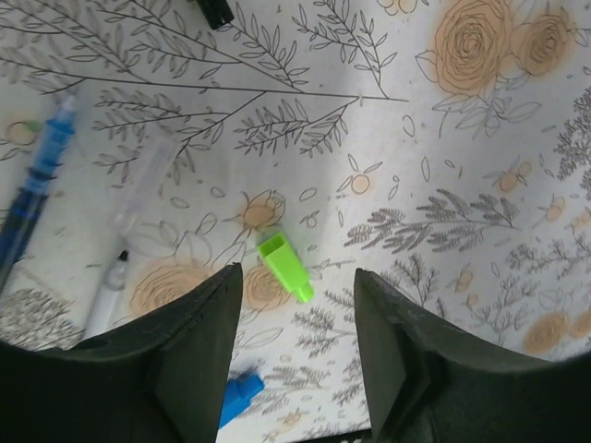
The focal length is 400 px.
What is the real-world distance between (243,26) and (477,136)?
12.3 centimetres

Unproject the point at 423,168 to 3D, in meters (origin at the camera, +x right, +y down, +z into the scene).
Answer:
(0.062, -0.025, 0.190)

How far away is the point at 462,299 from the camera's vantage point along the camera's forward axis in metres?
0.239

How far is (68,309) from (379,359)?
0.133 m

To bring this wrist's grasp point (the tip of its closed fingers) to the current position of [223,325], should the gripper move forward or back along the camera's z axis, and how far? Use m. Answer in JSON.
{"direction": "back", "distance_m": 0.026}

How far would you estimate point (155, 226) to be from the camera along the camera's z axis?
161 mm

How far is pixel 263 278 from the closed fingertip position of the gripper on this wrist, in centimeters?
4.1

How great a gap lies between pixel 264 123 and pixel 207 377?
0.320ft

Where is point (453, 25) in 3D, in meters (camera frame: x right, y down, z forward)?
(0.067, -0.082, 0.166)

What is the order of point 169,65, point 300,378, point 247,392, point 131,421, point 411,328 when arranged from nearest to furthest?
point 131,421, point 411,328, point 169,65, point 247,392, point 300,378

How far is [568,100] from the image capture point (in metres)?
0.202

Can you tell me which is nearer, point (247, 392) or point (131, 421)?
point (131, 421)

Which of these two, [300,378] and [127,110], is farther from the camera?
[300,378]

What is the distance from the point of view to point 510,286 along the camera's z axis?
248 mm

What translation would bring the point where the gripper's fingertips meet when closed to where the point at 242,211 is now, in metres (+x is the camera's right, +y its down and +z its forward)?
(-0.022, -0.024, 0.021)

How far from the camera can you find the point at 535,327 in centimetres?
27.6

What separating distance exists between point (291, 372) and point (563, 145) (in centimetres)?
19.4

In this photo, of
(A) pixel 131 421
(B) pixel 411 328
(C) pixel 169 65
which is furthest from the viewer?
(C) pixel 169 65

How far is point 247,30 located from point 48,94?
0.070m

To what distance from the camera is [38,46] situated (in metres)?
0.125

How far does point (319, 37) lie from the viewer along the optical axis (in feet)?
0.495

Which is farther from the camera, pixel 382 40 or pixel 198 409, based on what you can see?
pixel 382 40

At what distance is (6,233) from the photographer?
13.8cm

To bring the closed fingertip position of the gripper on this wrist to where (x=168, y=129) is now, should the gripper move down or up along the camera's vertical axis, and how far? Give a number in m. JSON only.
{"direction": "up", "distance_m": 0.054}

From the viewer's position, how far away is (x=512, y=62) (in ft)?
0.597

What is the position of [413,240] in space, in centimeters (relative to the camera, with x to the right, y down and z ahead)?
(6.2, 1.0, 20.7)
